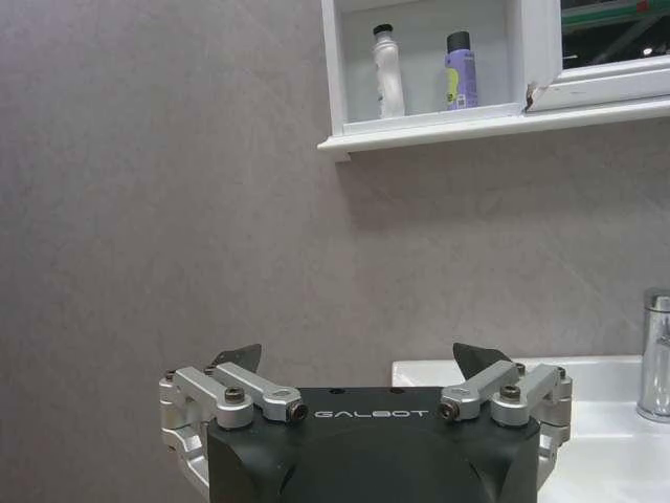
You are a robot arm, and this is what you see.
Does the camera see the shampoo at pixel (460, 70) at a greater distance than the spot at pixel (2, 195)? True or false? false
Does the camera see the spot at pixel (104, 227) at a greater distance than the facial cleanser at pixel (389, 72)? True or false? true
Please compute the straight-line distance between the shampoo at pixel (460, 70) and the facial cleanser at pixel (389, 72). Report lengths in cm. 10.4 cm
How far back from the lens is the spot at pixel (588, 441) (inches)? 22.9 in
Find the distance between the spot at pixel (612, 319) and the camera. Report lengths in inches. 26.5 in
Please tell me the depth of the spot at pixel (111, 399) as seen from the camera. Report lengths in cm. 87.0 cm
